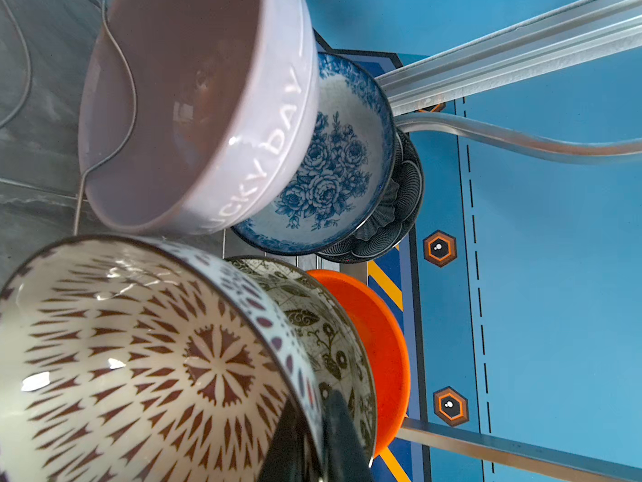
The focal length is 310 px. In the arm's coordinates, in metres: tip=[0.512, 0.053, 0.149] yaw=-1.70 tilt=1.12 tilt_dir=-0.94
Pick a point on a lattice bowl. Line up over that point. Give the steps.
Lattice bowl: pixel (135, 369)
Spot straight below the gripper: (194, 379)
Error right in the image ≈ -0.015 m
Error up in the image ≈ 0.004 m
Image right, in the arm's axes = (cos(yaw), sin(yaw)) = (cos(-1.70), sin(-1.70)) = (-0.129, -0.992)
Image up, in the arm's axes = (-sin(yaw), cos(yaw)) = (0.992, -0.129)
Move = error right × image right + error up × image up = -0.015 × (-0.129, -0.992) + 0.004 × (0.992, -0.129) = (0.006, 0.014) m
Target = tip + move = (0.512, 0.053) + (0.006, 0.014) = (0.518, 0.067) m
Length of the move = √(0.006² + 0.014²) = 0.015 m
Already lined up (within 0.02 m)? 0.015 < 0.02, so yes
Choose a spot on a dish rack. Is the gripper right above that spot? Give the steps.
Dish rack: pixel (574, 464)
Spot straight below the gripper: (194, 379)
Error right in the image ≈ 0.204 m
Error up in the image ≈ -0.068 m
Image right, in the arm's axes = (cos(yaw), sin(yaw)) = (cos(-1.70), sin(-1.70)) = (-0.129, -0.992)
Image up, in the arm's axes = (-sin(yaw), cos(yaw)) = (0.992, -0.129)
Move = error right × image right + error up × image up = 0.204 × (-0.129, -0.992) + (-0.068) × (0.992, -0.129) = (-0.094, -0.194) m
Target = tip + move = (0.512, 0.053) + (-0.094, -0.194) = (0.418, -0.141) m
Length of the move = √((-0.094)² + (-0.194)²) = 0.216 m
Lined up (within 0.02 m)? 0.216 ≥ 0.02, so no
